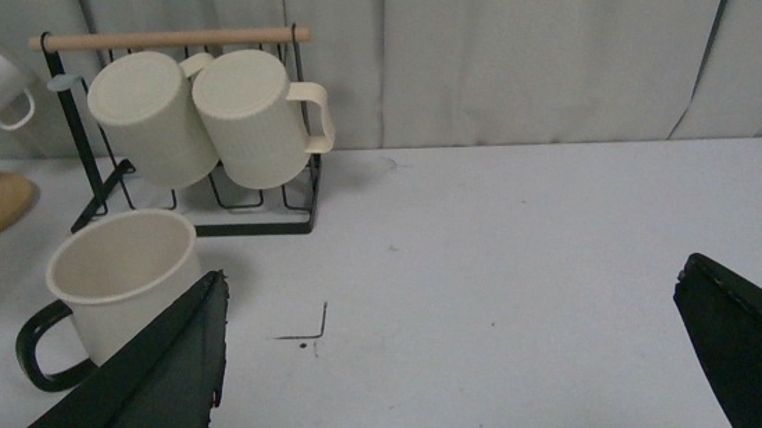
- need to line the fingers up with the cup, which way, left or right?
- left
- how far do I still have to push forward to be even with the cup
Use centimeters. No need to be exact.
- 23 centimetres
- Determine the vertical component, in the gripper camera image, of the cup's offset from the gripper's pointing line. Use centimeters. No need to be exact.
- down by 22 centimetres
